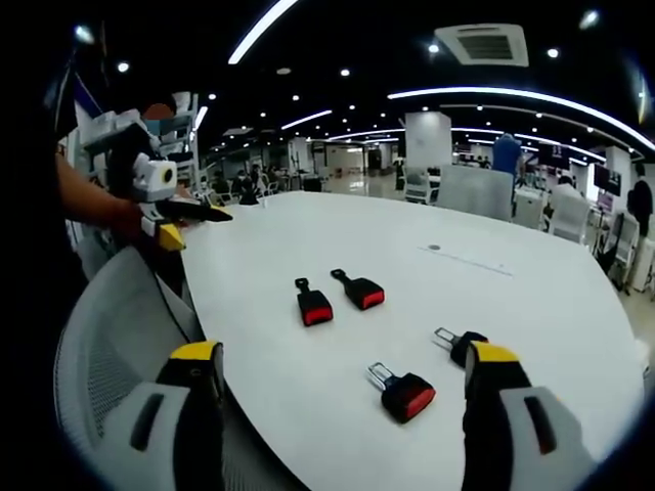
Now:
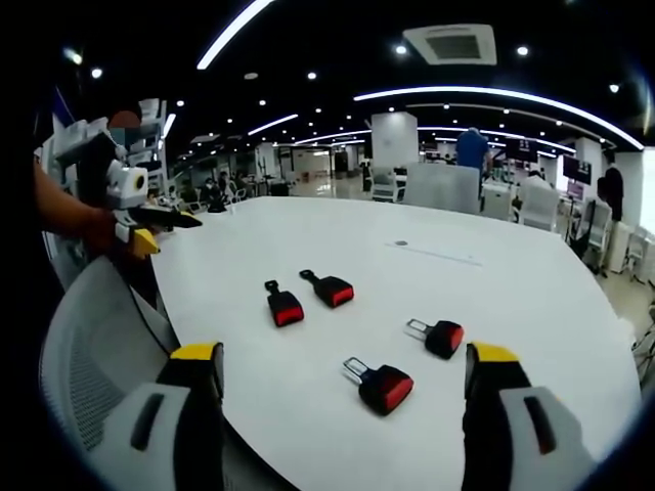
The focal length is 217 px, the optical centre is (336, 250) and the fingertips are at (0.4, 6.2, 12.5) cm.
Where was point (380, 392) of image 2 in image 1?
[402, 401]
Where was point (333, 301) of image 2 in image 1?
[363, 303]
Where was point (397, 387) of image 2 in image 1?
[419, 396]
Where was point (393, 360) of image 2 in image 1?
[418, 368]
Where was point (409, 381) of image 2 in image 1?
[432, 390]
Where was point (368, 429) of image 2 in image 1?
[386, 435]
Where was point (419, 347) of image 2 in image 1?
[444, 357]
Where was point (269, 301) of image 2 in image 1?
[299, 299]
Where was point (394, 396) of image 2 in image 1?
[416, 405]
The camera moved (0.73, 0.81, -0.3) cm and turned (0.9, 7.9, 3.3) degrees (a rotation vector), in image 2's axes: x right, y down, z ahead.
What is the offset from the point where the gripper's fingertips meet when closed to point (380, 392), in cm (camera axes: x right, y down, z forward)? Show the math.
Same point in image 1: (402, 401)
Lens distortion: too large to triangulate
Depth ≈ 18.9 cm
Right of the camera ≈ 4.6 cm
Down from the camera ≈ 15.0 cm
Offset = (right, down, depth) − fingertips = (4.6, 15.0, 18.9) − (0.4, 6.2, 12.5) = (4.2, 8.8, 6.4) cm
Between the fingers? no
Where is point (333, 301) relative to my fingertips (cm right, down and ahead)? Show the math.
Same point in image 1: (363, 303)
Lens distortion: small
Corrected for the turn = (363, 303) rotated by (-0.9, -7.9, -3.3) degrees = (336, 305)
Disparity in y = 305 − 301 = 4 px, too small to triangulate
Depth ≈ 36.8 cm
Right of the camera ≈ -0.5 cm
Down from the camera ≈ 8.8 cm
Offset = (right, down, depth) − fingertips = (-0.5, 8.8, 36.8) − (0.4, 6.2, 12.5) = (-0.9, 2.6, 24.3) cm
Between the fingers? no
